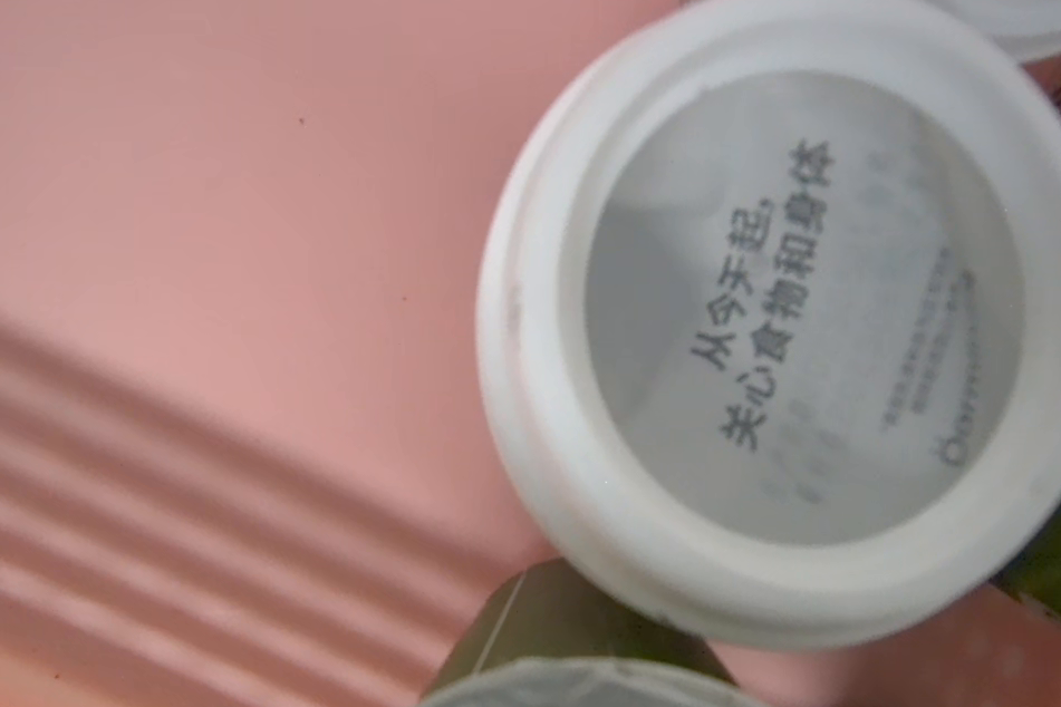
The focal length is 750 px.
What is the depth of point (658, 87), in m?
0.080
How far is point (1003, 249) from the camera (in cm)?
8.3
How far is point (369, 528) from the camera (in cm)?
15.4
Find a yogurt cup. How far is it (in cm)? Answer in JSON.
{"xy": [797, 318], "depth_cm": 8.5}
